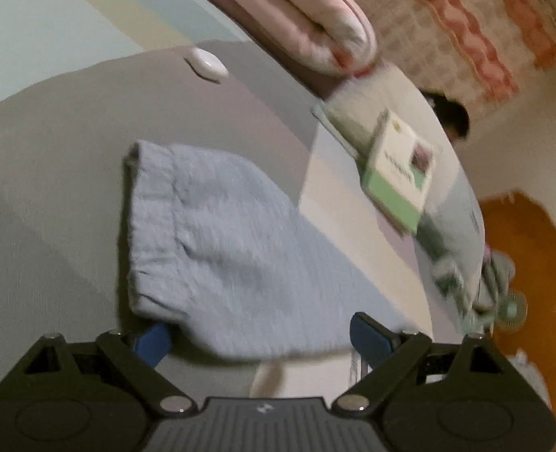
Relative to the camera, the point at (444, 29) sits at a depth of 164.3 cm.
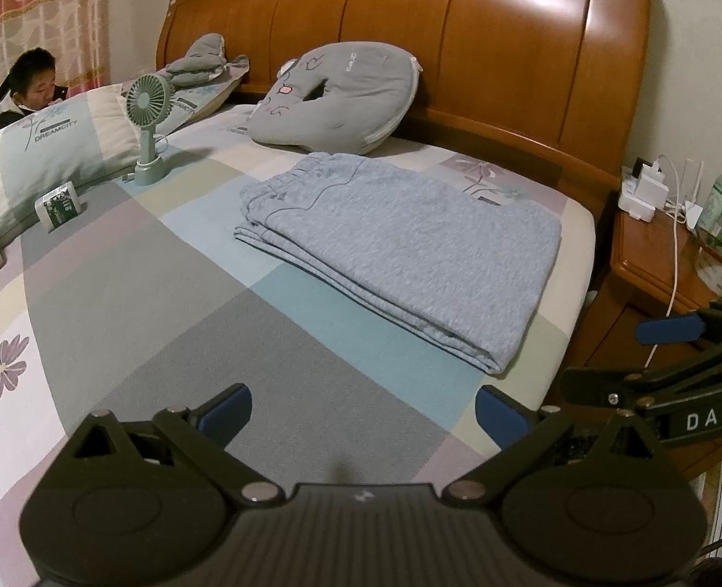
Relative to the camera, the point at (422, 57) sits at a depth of 57.4 cm.
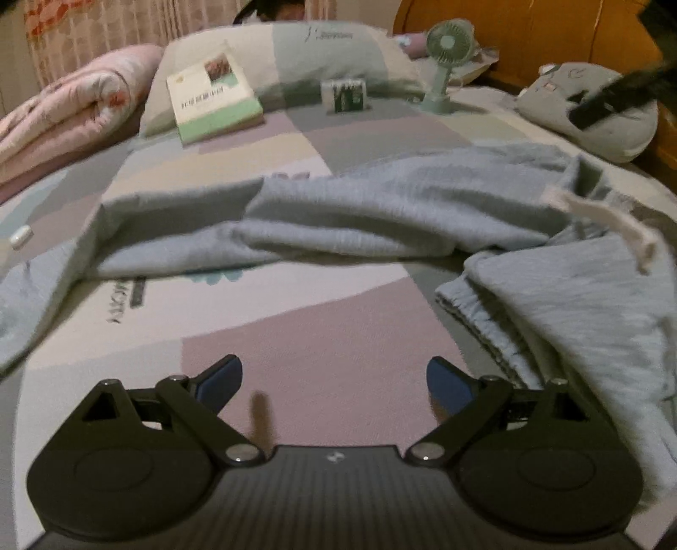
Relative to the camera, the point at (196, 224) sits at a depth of 27.3 cm.
